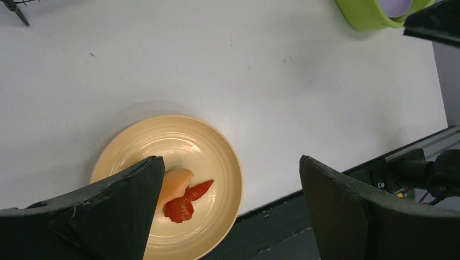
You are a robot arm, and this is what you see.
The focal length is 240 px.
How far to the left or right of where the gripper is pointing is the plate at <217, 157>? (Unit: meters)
0.023 meters to the left to line up with the plate at <217, 157>.
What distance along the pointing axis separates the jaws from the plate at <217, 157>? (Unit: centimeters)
About 11.7 centimeters, forward only.
